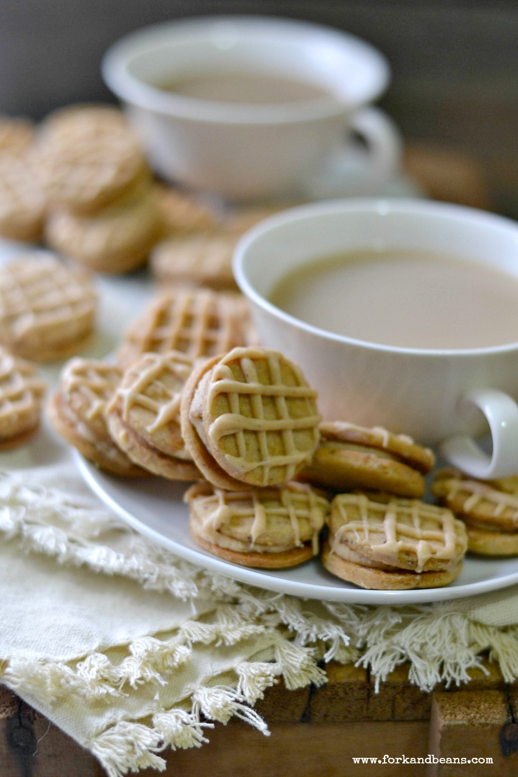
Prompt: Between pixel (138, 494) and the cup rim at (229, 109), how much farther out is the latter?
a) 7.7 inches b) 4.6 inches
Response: b) 4.6 inches

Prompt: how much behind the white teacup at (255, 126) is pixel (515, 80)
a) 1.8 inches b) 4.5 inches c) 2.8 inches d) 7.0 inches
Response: d) 7.0 inches

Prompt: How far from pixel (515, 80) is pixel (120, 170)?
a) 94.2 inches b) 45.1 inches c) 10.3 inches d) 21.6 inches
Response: c) 10.3 inches

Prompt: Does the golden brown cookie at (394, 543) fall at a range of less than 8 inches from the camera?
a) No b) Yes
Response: a) No

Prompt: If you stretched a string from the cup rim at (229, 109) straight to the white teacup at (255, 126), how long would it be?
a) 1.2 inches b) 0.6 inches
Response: b) 0.6 inches

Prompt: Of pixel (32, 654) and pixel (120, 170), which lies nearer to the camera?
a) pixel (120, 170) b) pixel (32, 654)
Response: b) pixel (32, 654)

